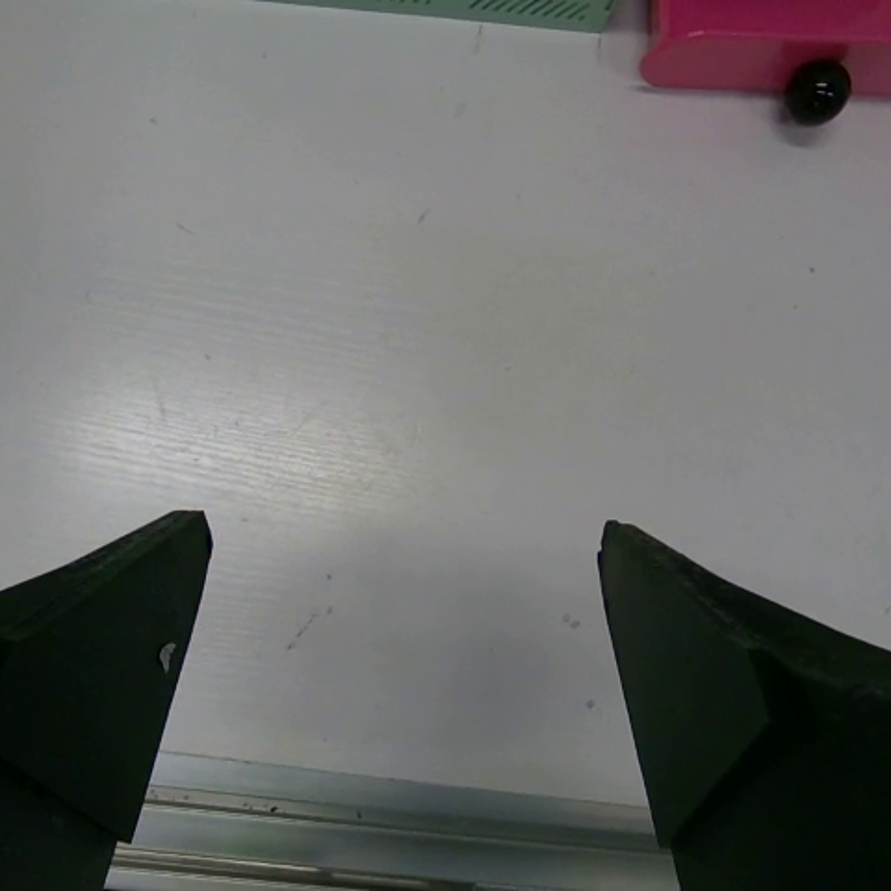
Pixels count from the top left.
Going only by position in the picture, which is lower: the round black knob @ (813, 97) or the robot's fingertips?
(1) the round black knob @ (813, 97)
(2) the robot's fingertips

2

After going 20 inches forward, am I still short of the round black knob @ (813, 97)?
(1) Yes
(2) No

2

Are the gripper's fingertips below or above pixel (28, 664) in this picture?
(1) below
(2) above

2

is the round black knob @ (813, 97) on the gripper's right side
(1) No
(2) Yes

2

